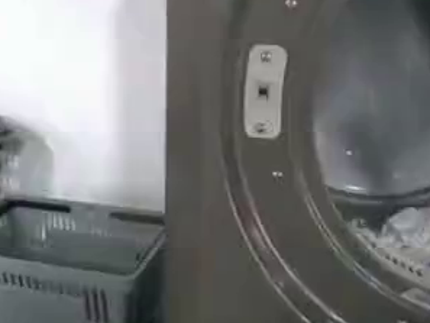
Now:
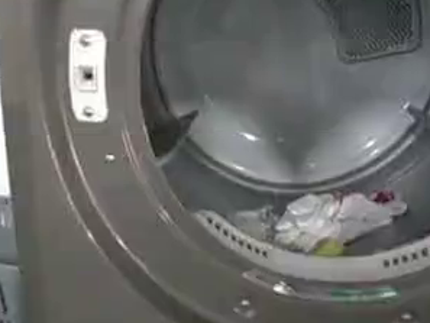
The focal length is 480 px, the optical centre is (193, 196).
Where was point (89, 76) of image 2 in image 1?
[263, 92]
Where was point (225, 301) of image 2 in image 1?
[382, 322]
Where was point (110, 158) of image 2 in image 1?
[278, 175]
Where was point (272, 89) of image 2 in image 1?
[359, 99]
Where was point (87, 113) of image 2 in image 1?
[258, 130]
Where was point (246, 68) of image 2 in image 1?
[333, 78]
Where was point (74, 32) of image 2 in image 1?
[254, 49]
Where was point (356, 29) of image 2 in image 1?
out of view
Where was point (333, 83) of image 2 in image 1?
[423, 93]
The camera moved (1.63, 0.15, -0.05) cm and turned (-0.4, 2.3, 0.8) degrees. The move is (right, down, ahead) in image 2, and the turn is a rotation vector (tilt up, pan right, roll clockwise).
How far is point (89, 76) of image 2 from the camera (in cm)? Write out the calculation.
In image 1: (263, 92)
Lens distortion: small
Without the rotation = (263, 92) rotated by (0.4, -2.3, -0.8) degrees = (242, 88)
Disparity in x = 242 - 89 = 153 px
Pixels from centre = 242 - 193 = 49 px
Depth = (focal length × move right - pixels from centre × move ahead) / disparity = (480 × 1.63 - 49 × (-0.05)) / 153 = (782.4 - (-2.45)) / 153 = 784.85 / 153 = 5.1 cm
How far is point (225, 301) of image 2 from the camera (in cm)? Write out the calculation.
In image 1: (382, 322)
Lens distortion: small
Without the rotation = (382, 322) rotated by (0.4, -2.3, -0.8) degrees = (361, 314)
Disparity in x = 361 - 225 = 136 px
Pixels from centre = 361 - 193 = 168 px
Depth = (focal length × move right - pixels from centre × move ahead) / disparity = (480 × 1.63 - 168 × (-0.05)) / 136 = (782.4 - (-8.4)) / 136 = 790.8 / 136 = 5.8 cm
